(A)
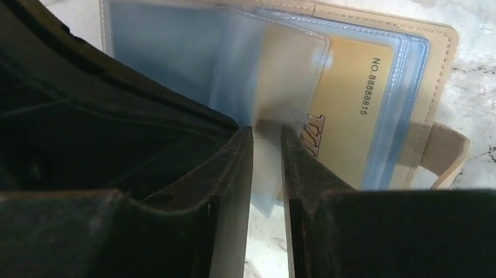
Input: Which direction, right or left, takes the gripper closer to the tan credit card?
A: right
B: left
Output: A
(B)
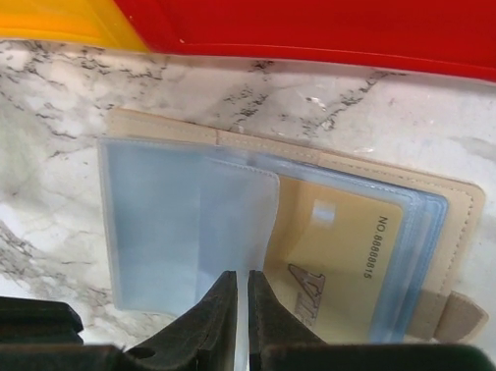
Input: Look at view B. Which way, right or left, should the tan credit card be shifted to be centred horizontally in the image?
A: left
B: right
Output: A
